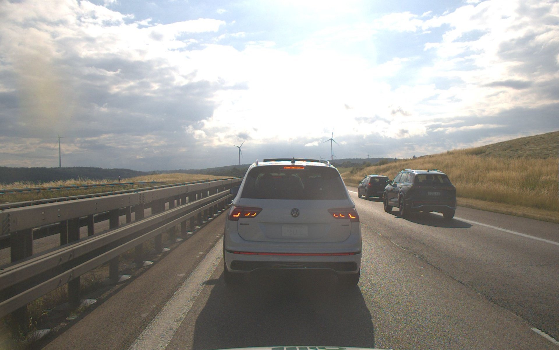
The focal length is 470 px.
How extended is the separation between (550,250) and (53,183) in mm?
37217

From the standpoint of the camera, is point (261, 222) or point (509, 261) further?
point (509, 261)

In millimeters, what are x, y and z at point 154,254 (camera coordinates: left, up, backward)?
(2623, -1581, -9541)

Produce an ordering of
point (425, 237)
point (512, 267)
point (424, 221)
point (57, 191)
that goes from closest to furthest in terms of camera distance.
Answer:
point (512, 267), point (425, 237), point (424, 221), point (57, 191)

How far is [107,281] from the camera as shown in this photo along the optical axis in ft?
22.7

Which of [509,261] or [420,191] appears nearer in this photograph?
[509,261]

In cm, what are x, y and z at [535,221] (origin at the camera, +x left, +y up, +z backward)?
(-848, -160, -1585)

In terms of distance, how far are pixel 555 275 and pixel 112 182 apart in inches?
1826

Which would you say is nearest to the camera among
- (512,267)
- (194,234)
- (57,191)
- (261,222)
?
(261,222)

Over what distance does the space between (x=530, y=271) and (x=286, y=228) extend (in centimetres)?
436

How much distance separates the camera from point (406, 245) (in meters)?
9.96

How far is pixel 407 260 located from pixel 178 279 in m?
4.02

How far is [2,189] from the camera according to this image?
94.1ft

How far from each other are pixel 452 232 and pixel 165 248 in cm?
724

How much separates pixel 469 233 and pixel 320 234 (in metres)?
7.82

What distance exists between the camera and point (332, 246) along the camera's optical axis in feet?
18.1

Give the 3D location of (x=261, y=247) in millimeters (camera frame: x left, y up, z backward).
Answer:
(273, -867, -5667)

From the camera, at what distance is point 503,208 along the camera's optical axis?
876 inches

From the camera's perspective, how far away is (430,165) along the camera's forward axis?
199 feet

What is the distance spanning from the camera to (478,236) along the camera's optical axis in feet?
37.9

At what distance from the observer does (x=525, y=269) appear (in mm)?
7613

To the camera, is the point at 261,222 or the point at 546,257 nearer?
the point at 261,222

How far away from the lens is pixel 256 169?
5.81m
